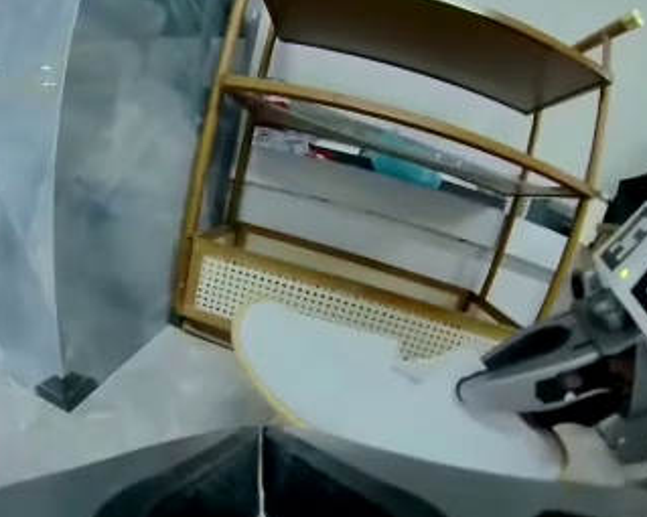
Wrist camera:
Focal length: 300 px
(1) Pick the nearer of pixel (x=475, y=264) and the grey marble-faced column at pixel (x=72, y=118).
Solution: the grey marble-faced column at pixel (x=72, y=118)
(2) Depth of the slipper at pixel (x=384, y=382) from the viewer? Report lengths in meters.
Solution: 0.226 m
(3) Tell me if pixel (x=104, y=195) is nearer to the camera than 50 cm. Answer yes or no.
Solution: yes
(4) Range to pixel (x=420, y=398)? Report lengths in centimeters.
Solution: 21.7 cm
